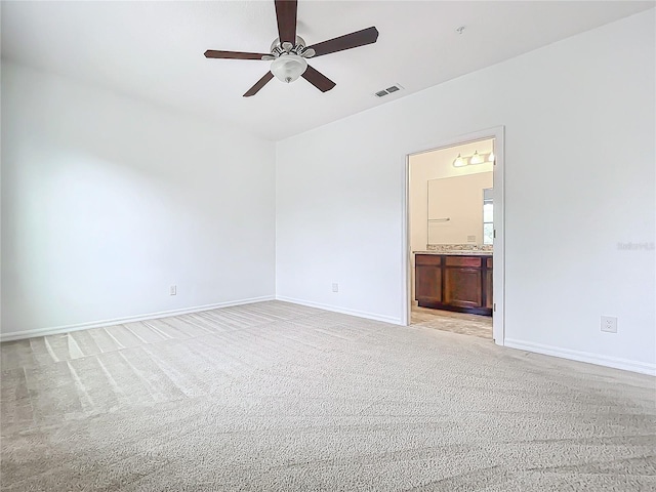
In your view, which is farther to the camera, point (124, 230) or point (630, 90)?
point (124, 230)

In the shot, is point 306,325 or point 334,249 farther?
point 334,249

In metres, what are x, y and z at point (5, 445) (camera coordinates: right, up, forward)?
(-1.52, -0.94, 1.53)

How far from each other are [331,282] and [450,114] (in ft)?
8.56

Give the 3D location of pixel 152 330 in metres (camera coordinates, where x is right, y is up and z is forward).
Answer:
(-1.95, -0.94, 3.59)

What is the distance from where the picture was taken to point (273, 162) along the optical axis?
5.55 meters

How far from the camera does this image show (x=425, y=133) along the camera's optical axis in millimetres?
3646

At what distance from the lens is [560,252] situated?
9.02 ft

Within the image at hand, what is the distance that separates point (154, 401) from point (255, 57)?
2441mm

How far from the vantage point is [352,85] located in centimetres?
351

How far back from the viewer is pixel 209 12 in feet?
7.80

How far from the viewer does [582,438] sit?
5.20ft

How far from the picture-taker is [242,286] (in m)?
5.14

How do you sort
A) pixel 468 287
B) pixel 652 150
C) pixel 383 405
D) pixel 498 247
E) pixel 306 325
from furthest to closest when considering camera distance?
pixel 468 287 → pixel 306 325 → pixel 498 247 → pixel 652 150 → pixel 383 405

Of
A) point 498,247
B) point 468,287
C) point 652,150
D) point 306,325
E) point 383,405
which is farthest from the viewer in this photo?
point 468,287

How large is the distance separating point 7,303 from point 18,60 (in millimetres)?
2362

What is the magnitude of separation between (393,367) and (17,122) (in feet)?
14.0

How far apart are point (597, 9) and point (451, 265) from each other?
310 cm

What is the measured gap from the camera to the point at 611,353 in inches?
99.1

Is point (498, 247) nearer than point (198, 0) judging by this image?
No

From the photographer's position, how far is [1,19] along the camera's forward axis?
8.21ft

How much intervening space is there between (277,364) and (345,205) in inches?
98.5

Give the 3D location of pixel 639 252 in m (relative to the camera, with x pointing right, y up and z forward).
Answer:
(2.31, -0.05, 2.41)
